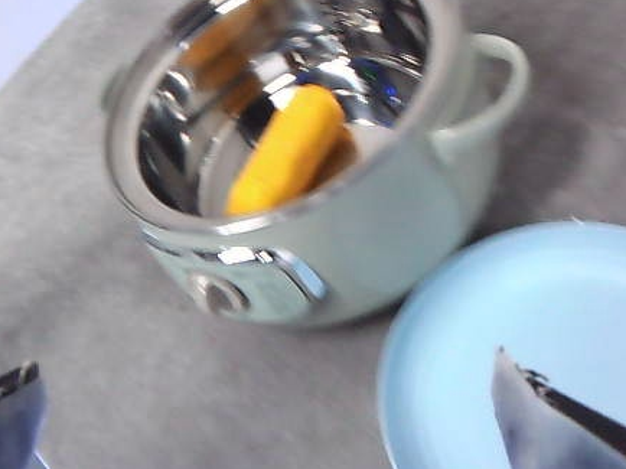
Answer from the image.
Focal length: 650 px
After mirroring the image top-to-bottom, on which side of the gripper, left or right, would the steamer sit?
right
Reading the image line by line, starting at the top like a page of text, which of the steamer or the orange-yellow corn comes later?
the steamer
